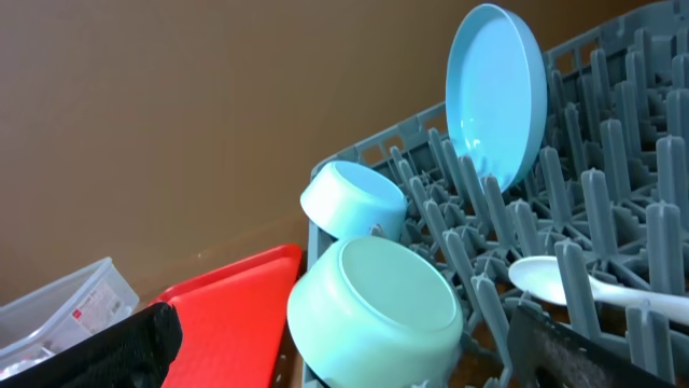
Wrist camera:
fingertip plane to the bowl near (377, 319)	7.2cm.
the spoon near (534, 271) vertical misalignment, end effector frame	8.5cm down.
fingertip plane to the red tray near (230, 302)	30.3cm.
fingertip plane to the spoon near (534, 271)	13.5cm.
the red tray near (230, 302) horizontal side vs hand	Left.
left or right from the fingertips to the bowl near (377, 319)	Right.
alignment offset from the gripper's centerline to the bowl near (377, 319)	1.9cm to the right and 6.9cm down.
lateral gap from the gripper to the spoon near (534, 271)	13.9cm to the right.
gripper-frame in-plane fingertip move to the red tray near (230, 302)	15.5cm to the left and 26.6cm down.
